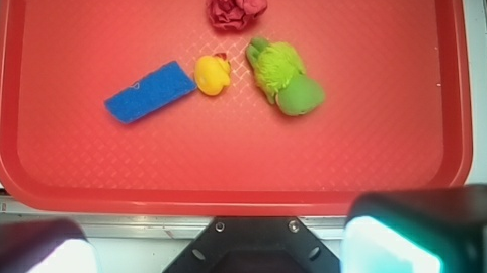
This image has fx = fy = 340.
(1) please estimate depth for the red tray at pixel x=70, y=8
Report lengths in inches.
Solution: In camera coordinates, the red tray at pixel x=70, y=8 has a depth of 11.6 in.
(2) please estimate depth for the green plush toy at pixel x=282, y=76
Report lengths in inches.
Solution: In camera coordinates, the green plush toy at pixel x=282, y=76 has a depth of 10.6 in.
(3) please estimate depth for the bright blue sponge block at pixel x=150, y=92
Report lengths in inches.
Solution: In camera coordinates, the bright blue sponge block at pixel x=150, y=92 has a depth of 10.9 in.
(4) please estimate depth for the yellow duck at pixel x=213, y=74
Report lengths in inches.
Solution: In camera coordinates, the yellow duck at pixel x=213, y=74 has a depth of 10.9 in.
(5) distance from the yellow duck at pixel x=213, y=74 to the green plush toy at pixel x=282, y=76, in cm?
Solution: distance from the yellow duck at pixel x=213, y=74 to the green plush toy at pixel x=282, y=76 is roughly 5.7 cm
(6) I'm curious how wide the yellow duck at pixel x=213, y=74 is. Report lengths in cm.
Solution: From the image, the width of the yellow duck at pixel x=213, y=74 is estimated at 3.0 cm.
